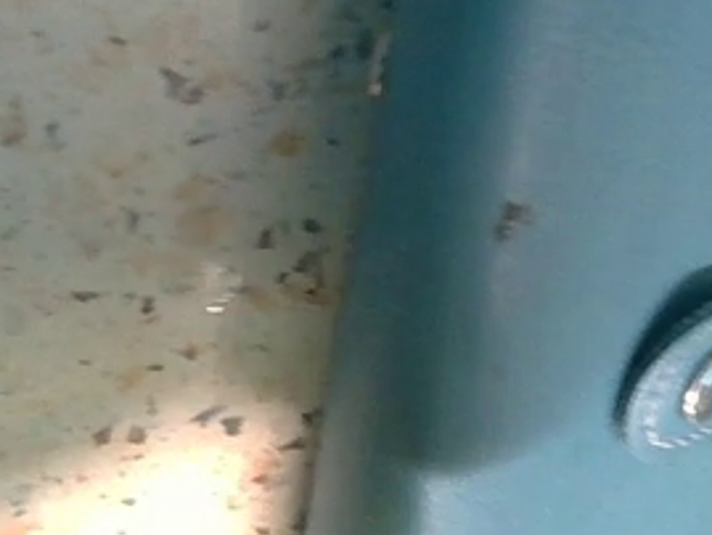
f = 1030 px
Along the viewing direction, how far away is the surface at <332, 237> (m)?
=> around 0.104 m
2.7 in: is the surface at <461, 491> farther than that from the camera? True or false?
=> true
